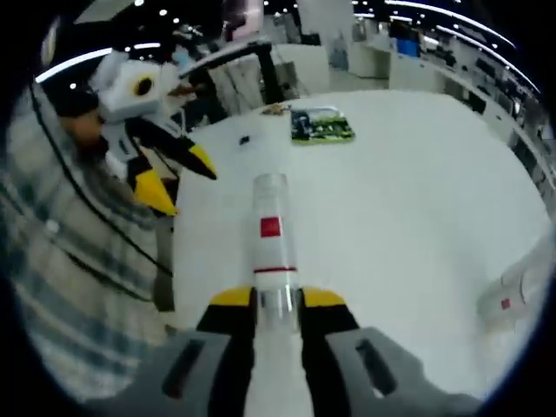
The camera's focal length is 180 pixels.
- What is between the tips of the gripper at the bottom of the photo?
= A clear cylinder with red markings
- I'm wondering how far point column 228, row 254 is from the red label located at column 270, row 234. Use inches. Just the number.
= 4.2
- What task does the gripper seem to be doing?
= Picking up or moving an object
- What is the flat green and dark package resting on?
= The green and dark package is on the white table.
